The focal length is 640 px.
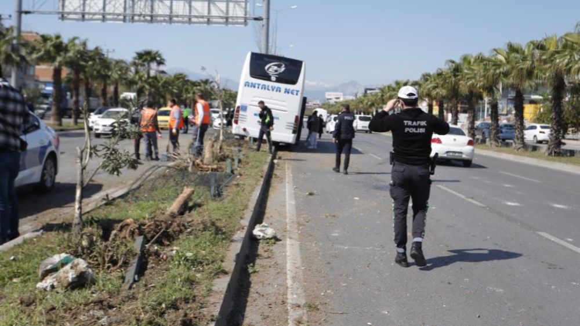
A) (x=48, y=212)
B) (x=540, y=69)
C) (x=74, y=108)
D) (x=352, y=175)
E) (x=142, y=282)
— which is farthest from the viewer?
(x=74, y=108)

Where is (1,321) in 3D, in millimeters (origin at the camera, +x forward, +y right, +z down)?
(4215, -1897, 1043)

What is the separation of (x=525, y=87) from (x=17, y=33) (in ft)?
82.8

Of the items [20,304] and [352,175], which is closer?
[20,304]

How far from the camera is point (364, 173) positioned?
17.7 metres

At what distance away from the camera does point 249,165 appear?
16172 mm

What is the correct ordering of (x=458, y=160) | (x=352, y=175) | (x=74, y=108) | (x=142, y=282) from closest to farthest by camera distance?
(x=142, y=282) → (x=352, y=175) → (x=458, y=160) → (x=74, y=108)

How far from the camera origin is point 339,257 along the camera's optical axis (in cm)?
751

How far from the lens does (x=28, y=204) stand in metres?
10.8

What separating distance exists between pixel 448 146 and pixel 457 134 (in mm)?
1016

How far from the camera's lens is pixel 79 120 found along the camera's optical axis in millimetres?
54312

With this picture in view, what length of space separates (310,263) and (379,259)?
2.79ft

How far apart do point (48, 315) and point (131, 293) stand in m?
0.72

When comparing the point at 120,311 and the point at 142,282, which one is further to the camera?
the point at 142,282

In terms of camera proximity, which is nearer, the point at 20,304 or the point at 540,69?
the point at 20,304

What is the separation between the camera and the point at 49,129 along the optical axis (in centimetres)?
1195

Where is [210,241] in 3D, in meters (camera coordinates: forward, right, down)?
(6.97, -0.87, 0.85)

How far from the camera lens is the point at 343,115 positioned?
16578mm

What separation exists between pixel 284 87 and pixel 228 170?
12077 millimetres

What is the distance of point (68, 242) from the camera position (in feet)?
19.7

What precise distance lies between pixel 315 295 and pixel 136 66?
6170 cm

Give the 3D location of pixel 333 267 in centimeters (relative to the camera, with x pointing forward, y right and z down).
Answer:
(705, 48, 114)

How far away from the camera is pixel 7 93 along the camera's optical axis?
6668 mm
